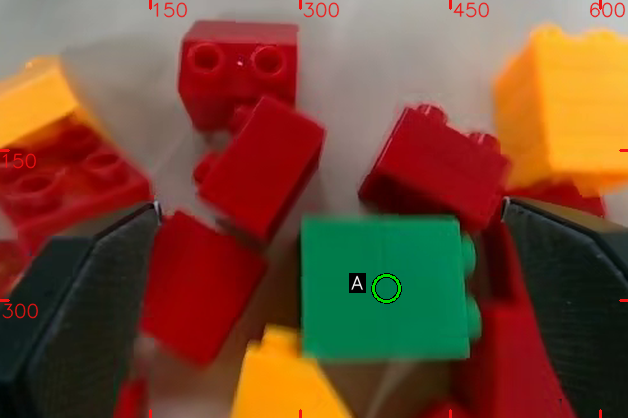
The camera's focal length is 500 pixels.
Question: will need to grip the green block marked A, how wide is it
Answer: roughly 1.4 in

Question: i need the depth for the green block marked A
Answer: roughly 4.3 in

